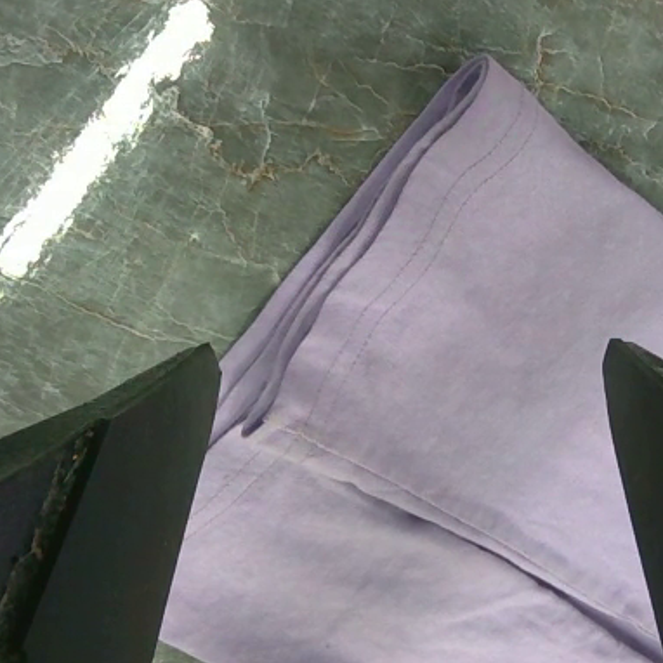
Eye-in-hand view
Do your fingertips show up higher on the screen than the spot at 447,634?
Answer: Yes.
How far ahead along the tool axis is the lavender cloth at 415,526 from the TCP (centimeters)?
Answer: Around 0.7cm forward.
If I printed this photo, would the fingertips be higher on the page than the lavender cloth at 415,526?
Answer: Yes.
